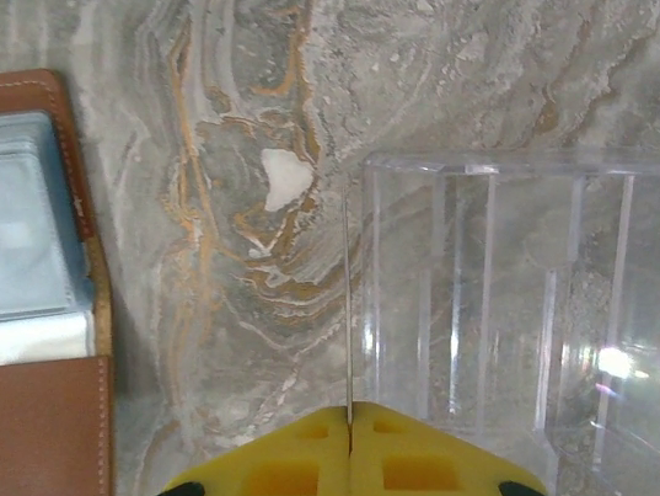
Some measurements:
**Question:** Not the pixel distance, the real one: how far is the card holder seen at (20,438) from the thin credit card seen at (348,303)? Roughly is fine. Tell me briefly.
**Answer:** Close to 12 centimetres.

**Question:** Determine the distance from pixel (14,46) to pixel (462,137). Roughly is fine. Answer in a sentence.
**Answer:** It's about 15 centimetres.

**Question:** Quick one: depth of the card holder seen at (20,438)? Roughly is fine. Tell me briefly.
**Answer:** Roughly 17 centimetres.

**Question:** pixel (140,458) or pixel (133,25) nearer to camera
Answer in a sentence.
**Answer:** Pixel (133,25) is closest.

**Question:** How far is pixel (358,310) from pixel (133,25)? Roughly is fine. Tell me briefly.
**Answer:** Around 12 centimetres.

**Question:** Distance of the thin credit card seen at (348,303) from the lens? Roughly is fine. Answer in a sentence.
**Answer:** I'd estimate 18 centimetres.

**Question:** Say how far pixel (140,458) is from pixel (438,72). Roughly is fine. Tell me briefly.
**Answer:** Straight line: 19 centimetres.

